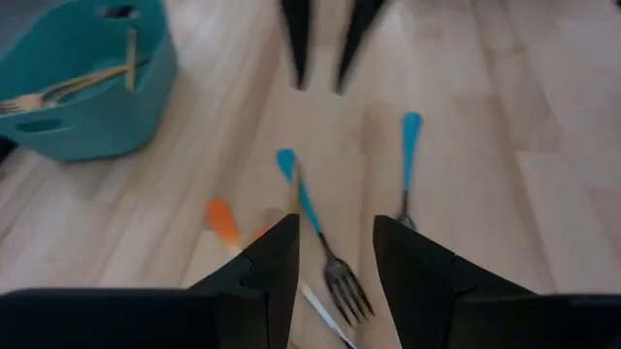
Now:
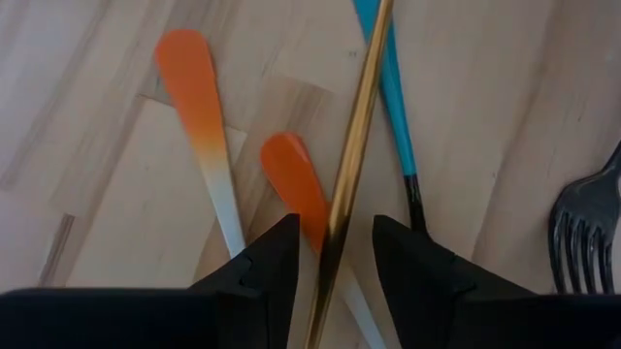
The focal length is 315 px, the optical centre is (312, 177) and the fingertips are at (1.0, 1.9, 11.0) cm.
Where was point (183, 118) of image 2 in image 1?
[218, 232]
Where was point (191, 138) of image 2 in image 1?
[222, 239]
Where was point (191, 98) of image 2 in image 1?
[221, 224]
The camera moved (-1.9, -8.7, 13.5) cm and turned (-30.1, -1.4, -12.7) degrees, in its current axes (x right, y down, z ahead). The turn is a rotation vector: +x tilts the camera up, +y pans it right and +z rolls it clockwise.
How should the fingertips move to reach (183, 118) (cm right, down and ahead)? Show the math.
Match in image 1: (218, 232)
Lens distortion: small
Corrected for the turn = (218, 232) rotated by (30.1, 1.4, 12.7) degrees = (229, 39)
Shift in y = 39 - 118 = -79 px
Pixels from centre = 39 - 177 = -138 px
Depth = (focal length * move down - pixels from centre * move ahead) / shift = (315 * (-8.7) - (-138) * 13.5) / (-79) = (-2740.5 - (-1863)) / (-79) = -877.5 / (-79) = 11.1 cm
Right of the camera = (x - centre x) * depth / focal length = (183 - 312) * 11.1 / 315 = -4.5 cm
Down from the camera = (y - centre y) * depth / focal length = (118 - 177) * 11.1 / 315 = -2.1 cm
From the fingertips = (right, down, depth) - fingertips = (-4.5, -2.1, 11.1) - (1.0, 1.9, 11.0) = (-5.5, -4.0, 0.1) cm
If I closed now, would that point be between the fingertips? no
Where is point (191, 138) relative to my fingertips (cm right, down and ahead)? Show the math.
Match in image 1: (222, 239)
Lens distortion: small
Corrected for the turn = (222, 239) rotated by (30.1, 1.4, 12.7) degrees = (233, 48)
Shift in y = 48 - 138 = -90 px
Pixels from centre = 48 - 177 = -129 px
Depth = (focal length * move down - pixels from centre * move ahead) / shift = (315 * (-8.7) - (-129) * 13.5) / (-90) = (-2740.5 - (-1741.5)) / (-90) = -999 / (-90) = 11.1 cm
Right of the camera = (x - centre x) * depth / focal length = (191 - 312) * 11.1 / 315 = -4.3 cm
Down from the camera = (y - centre y) * depth / focal length = (138 - 177) * 11.1 / 315 = -1.4 cm
From the fingertips = (right, down, depth) - fingertips = (-4.3, -1.4, 11.1) - (1.0, 1.9, 11.0) = (-5.3, -3.3, 0.1) cm
If I closed now, would that point be between the fingertips? no
